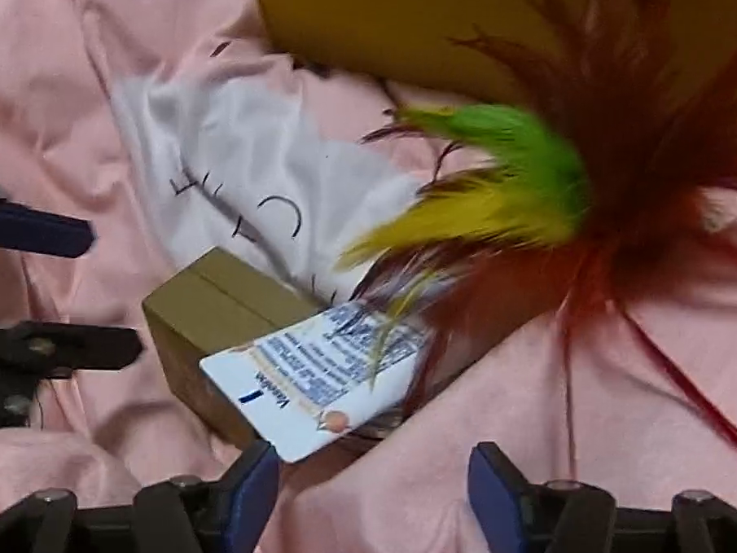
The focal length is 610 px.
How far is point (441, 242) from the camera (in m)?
0.178
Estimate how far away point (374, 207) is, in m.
0.262
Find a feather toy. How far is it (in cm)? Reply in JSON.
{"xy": [594, 181], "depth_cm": 15.7}
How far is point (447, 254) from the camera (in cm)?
17.9
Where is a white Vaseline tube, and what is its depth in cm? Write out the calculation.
Position in the image: (304, 383)
Edge pixels: (242, 412), (424, 340)
Size in the image = √((424 − 242)² + (412 − 340)²) = 196 px
Actual size ≈ 5.8 cm
Distance from the camera = focal length × actual size ÷ size in the image = 610 × 5.8 ÷ 196 = 18.1 cm
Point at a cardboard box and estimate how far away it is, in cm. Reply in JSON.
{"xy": [214, 305], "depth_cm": 21.7}
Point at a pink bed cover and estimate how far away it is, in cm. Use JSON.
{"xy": [83, 55], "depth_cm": 28.1}
